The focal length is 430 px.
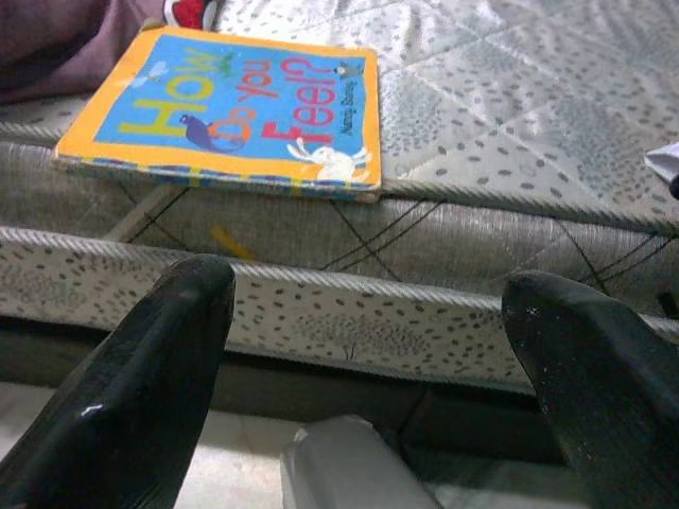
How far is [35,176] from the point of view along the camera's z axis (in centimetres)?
27.5

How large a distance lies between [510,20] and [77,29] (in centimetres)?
38.3

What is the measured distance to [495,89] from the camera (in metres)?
0.340

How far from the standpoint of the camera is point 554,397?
0.078 m

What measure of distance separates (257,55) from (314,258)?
17.1cm

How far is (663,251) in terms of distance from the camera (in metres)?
0.259

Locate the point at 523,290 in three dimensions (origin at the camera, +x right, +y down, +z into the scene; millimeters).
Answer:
(40, 8, 93)

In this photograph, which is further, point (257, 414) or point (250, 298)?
point (257, 414)

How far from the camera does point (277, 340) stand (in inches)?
14.52

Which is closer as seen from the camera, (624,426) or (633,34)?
(624,426)

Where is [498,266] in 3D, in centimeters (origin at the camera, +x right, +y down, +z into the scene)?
(9.9, 0.8, 27.0)

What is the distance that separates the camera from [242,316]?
1.124ft

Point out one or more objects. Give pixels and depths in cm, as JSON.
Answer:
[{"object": "book", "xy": [228, 111], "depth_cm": 28.1}]

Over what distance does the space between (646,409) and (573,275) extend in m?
0.235

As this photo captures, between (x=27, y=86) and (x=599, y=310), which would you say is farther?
(x=27, y=86)

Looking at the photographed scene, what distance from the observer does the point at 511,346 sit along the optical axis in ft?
0.320

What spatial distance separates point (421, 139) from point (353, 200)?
0.076 m

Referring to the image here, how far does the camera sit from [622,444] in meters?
0.061
